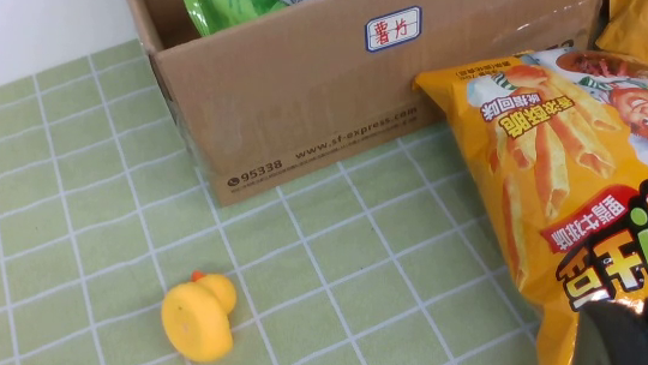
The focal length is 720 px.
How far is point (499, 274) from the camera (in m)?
0.463
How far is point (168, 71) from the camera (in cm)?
40.2
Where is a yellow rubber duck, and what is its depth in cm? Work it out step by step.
Location: (198, 316)
Endpoints: (194, 360), (201, 272)
Apparent span = sqrt((201 - 194)**2 + (360 - 272)**2) = 88 px
Real span ~ 5.3 cm
Distance from the camera = focal length * real span / apparent span = 720 * 5.3 / 88 = 43.4 cm
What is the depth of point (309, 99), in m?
0.465
